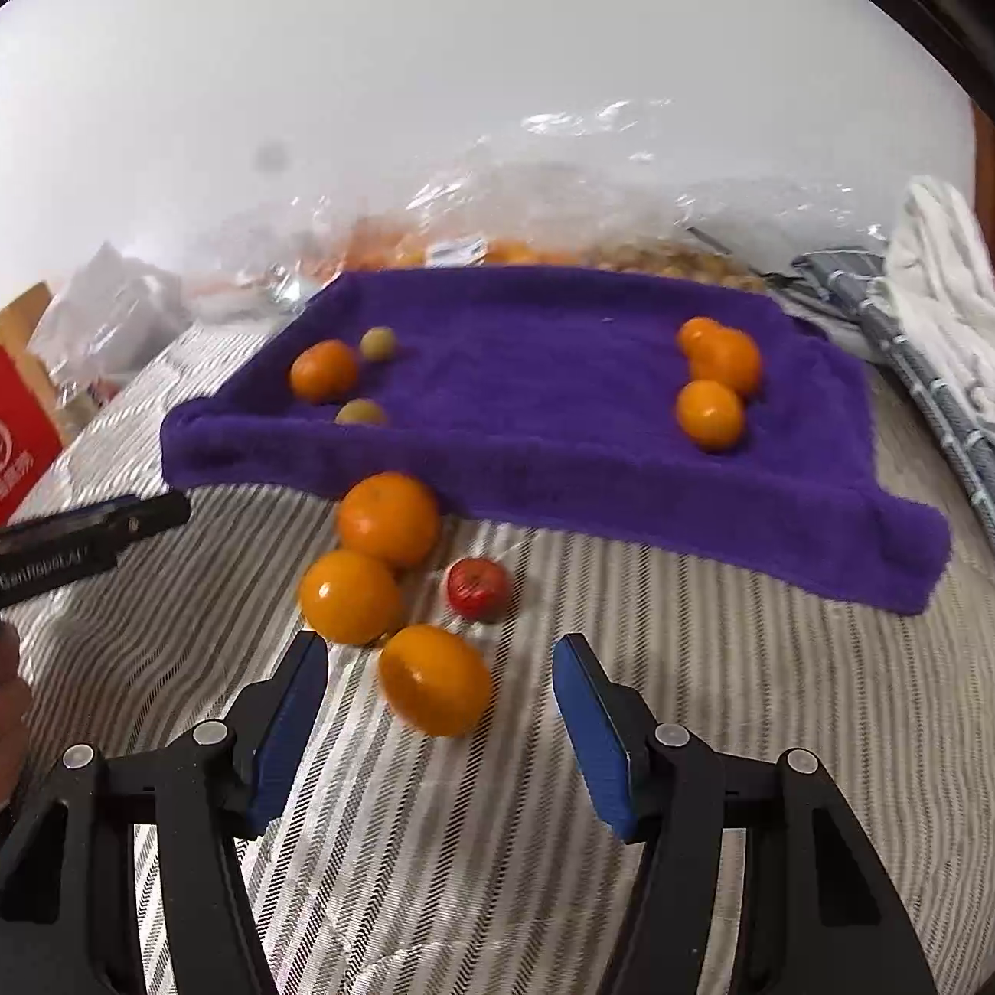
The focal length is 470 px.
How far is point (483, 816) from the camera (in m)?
0.119
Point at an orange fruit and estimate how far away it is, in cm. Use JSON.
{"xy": [435, 682], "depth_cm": 12.6}
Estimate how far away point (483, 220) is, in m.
0.359
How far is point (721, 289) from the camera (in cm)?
25.3
